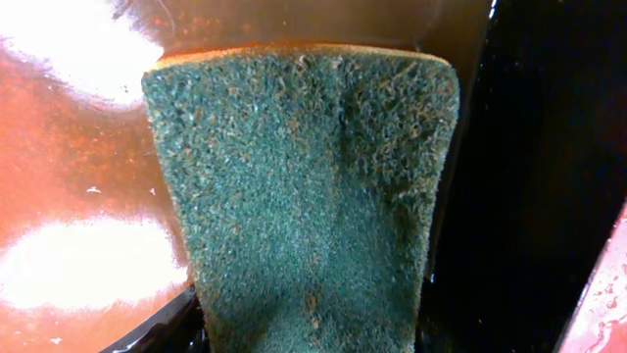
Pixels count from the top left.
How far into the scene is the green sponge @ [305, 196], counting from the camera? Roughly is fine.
72 millimeters.
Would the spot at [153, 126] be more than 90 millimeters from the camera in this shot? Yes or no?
No.
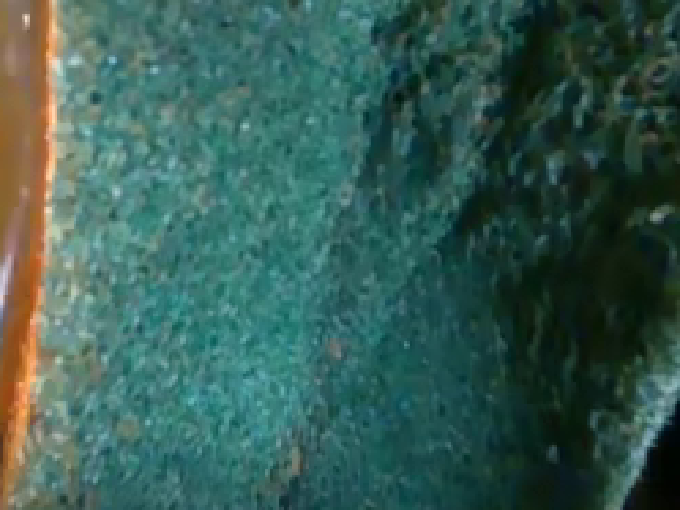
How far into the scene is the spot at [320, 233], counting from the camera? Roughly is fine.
69 millimeters.
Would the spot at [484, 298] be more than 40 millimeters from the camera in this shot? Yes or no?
Yes.
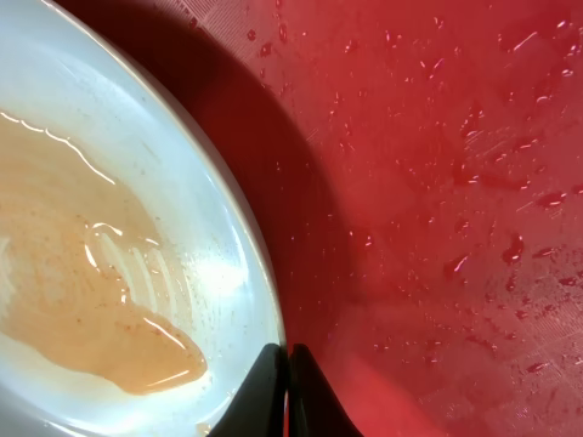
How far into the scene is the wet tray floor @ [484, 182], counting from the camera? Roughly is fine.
88 millimeters.
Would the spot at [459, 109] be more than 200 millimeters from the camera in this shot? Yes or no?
No.
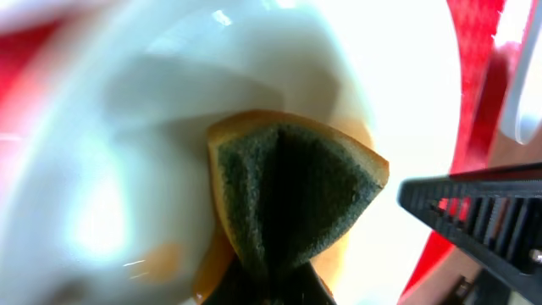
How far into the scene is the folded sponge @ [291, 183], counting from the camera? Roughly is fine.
78 millimeters.
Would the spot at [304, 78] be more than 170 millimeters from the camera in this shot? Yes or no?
No.
